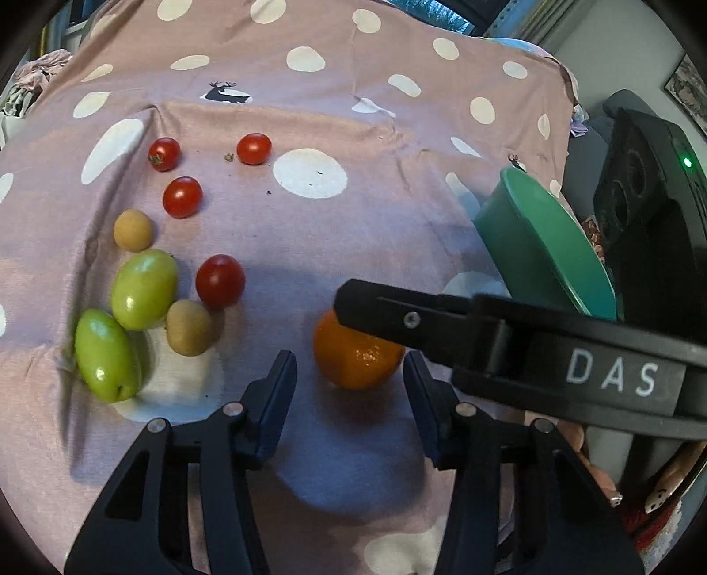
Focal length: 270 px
Q1. Say the depth of pixel 161,385. Round it. Use a full sentence.
A1. Measured from the camera, pixel 161,385 is 4 inches away.

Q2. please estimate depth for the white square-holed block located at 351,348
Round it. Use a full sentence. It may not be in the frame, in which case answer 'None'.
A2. None

Q3. For this image, is pixel 180,361 less than 6.5 inches away from the camera? (Y/N)
A3. Y

